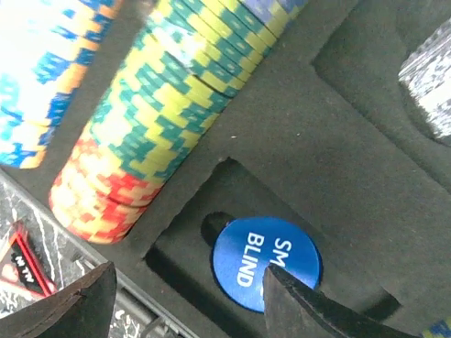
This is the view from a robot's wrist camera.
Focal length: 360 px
Do you need to move left to be aligned with the blue disc @ x=255, y=243? (yes/no)

no

What's the approach-axis offset to the blue disc @ x=255, y=243 from the fingertips? I need it in millimetres.

16

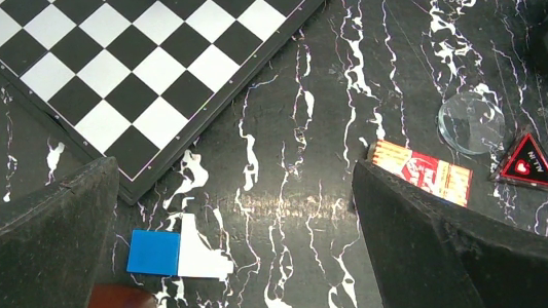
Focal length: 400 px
Do you need to move left to be aligned with the red triangular marker @ x=525, y=165? (yes/no)

no

What's the approach-axis offset to the red triangular marker @ x=525, y=165 from the fingertips? I need it in millimetres.

131

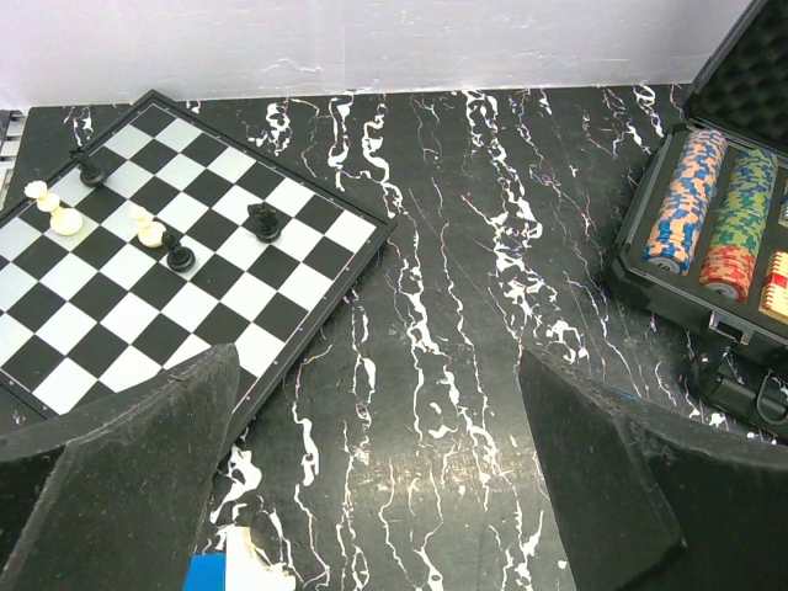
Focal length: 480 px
Do you need to move left to be aligned with the chessboard @ x=96, y=314? (yes/no)

yes

What's the approach-axis offset to the chessboard @ x=96, y=314 from the fingertips? I need it in millimetres.

169

